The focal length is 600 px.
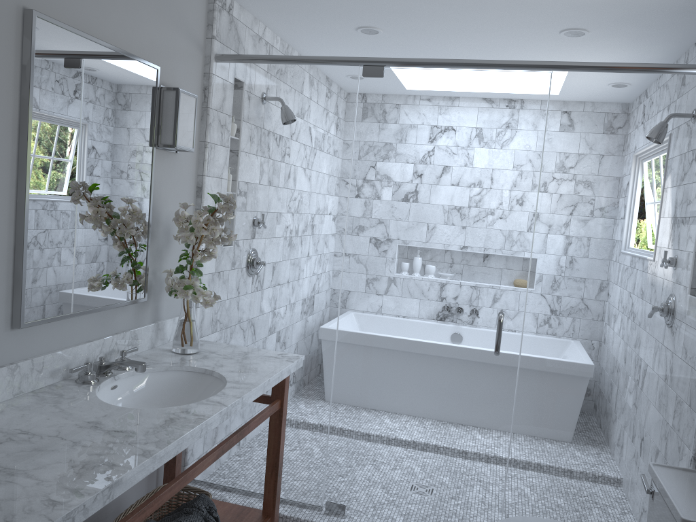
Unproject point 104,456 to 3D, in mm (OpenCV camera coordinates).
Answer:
(-625, 501, 1547)

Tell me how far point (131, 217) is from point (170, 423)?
0.95 metres

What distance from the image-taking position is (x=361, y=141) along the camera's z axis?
7649mm

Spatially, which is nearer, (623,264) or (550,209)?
(623,264)

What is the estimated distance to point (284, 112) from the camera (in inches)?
257

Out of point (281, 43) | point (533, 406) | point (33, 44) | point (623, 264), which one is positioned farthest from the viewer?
point (623, 264)

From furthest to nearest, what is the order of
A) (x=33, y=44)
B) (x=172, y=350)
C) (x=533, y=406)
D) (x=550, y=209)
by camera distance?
(x=550, y=209)
(x=533, y=406)
(x=172, y=350)
(x=33, y=44)

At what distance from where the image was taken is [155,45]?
248 centimetres

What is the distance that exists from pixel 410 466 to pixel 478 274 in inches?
100

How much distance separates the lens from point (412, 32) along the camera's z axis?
330 centimetres

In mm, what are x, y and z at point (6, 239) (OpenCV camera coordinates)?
(-1041, -65, 1838)

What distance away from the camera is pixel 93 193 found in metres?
2.16

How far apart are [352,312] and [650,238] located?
3.29 meters

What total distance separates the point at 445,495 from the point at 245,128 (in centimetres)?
414

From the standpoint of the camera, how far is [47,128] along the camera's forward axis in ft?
6.28

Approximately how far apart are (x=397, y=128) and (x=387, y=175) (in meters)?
0.67

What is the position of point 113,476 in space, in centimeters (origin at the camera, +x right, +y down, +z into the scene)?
(-56, 52, 145)

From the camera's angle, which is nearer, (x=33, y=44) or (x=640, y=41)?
(x=33, y=44)

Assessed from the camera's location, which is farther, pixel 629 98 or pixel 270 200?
pixel 629 98

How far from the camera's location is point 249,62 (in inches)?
112

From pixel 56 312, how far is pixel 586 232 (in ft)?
19.6

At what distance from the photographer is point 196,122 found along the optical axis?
113 inches

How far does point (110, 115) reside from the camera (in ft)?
7.24
